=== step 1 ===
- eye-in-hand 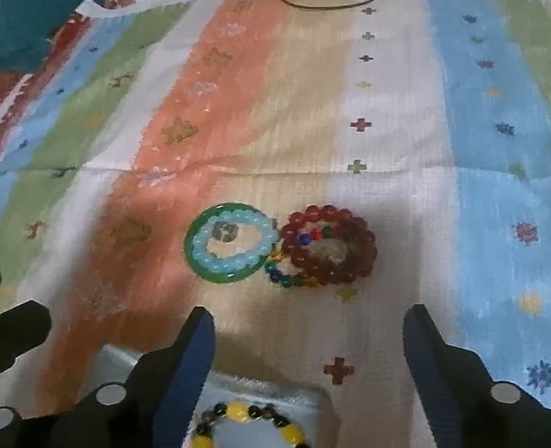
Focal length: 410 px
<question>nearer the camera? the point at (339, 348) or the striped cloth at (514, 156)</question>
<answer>The point at (339, 348).</answer>
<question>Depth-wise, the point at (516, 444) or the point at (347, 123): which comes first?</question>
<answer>The point at (516, 444).</answer>
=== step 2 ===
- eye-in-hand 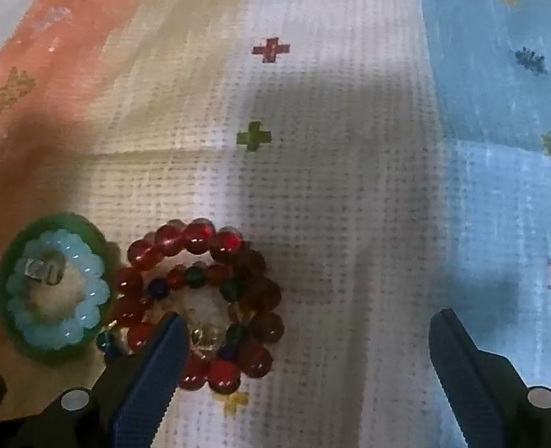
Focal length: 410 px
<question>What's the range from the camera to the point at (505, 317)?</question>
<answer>5.4 inches.</answer>
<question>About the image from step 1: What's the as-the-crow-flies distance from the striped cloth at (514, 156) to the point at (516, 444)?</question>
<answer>12.6 inches.</answer>
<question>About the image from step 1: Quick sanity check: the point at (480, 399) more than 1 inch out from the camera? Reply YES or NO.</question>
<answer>YES.</answer>
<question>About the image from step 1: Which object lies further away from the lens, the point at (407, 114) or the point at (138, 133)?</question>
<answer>The point at (138, 133).</answer>
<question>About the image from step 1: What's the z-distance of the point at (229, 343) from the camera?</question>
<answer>10.9 inches.</answer>
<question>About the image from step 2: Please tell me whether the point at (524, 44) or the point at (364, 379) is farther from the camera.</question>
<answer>The point at (524, 44).</answer>
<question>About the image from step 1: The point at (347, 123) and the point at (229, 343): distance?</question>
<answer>9.0 inches.</answer>
